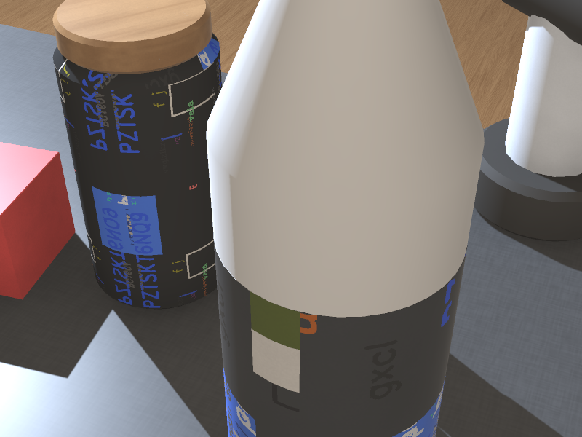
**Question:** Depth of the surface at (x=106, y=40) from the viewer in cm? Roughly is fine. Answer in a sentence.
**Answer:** The z-distance from the camera to the surface at (x=106, y=40) is 34 cm.

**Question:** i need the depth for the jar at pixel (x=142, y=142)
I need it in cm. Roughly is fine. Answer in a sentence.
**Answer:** Relative to the camera, the jar at pixel (x=142, y=142) sits at a depth of 37 cm.

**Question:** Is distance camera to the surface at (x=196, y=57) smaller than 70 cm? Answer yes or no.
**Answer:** yes

